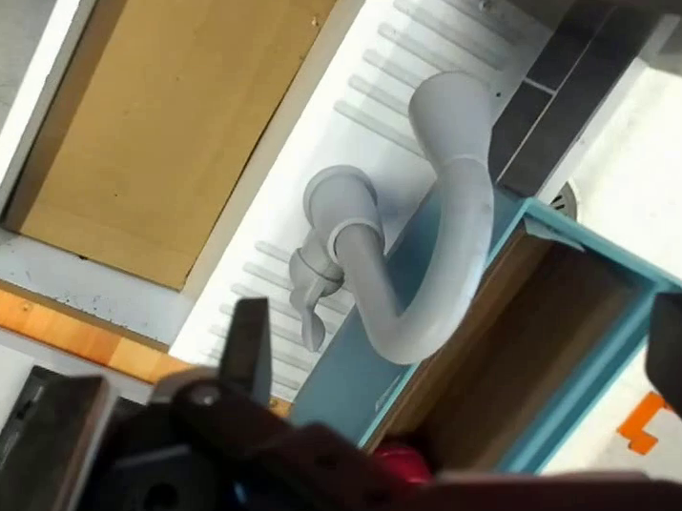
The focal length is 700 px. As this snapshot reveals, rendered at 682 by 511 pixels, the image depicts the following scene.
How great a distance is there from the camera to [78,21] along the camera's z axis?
444mm

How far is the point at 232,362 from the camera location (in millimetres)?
126

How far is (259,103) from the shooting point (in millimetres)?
537

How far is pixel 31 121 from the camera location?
0.461 meters

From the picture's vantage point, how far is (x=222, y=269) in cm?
48.3

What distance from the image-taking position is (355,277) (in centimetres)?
36.9

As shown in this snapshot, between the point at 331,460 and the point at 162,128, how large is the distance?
1.561 ft

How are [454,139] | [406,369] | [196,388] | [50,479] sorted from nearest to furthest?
[50,479] → [196,388] → [454,139] → [406,369]

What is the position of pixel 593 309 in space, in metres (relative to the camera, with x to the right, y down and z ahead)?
(0.131, 0.028, 0.362)

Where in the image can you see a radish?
(403, 463)

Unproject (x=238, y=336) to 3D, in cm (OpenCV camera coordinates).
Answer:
(-2.0, 1.5, 13.5)

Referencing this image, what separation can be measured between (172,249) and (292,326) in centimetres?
13.6

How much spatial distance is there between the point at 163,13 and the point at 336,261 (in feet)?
0.755

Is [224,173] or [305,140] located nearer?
[305,140]

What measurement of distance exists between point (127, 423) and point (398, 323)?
18.1 cm

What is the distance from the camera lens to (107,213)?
55.0 cm

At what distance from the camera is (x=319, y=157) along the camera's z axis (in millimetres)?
456

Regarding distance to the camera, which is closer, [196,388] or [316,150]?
[196,388]
